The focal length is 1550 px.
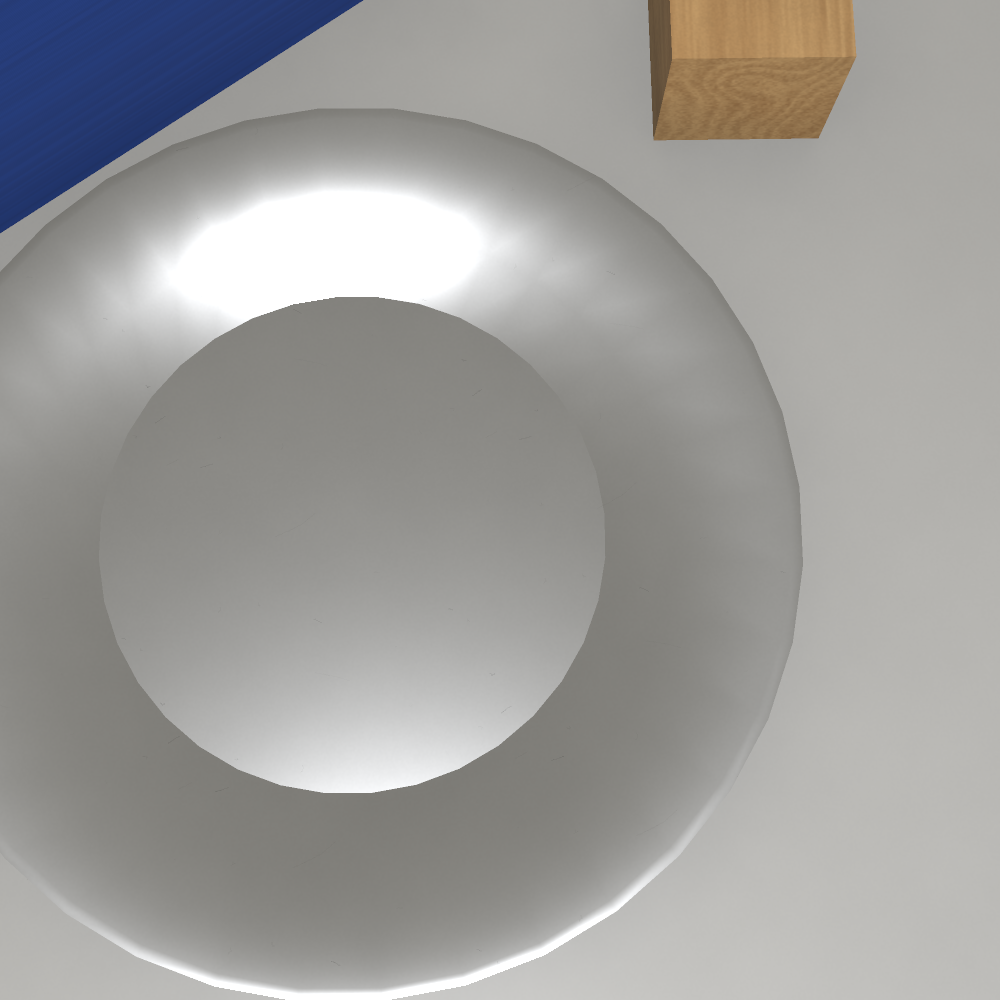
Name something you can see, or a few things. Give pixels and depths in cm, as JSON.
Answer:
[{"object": "plate", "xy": [375, 554], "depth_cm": 40.2}]

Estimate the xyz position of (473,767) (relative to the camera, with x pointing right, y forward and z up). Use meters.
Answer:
(-0.007, 0.390, -0.067)

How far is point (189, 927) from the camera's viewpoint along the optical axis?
14.62 inches

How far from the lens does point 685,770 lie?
38.0cm

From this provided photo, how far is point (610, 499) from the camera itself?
1.329ft

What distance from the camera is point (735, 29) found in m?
0.389

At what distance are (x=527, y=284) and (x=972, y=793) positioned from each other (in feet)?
0.574

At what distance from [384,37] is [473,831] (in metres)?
0.222

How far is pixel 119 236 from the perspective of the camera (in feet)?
1.346

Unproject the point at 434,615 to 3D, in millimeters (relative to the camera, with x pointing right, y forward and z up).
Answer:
(-17, 399, -30)

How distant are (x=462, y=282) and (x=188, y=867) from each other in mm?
166

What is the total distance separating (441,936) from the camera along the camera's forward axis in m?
0.372

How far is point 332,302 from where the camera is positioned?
1.369 ft

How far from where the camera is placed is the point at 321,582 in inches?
15.78

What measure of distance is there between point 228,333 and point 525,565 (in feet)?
0.333

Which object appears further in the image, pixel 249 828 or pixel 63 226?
pixel 63 226
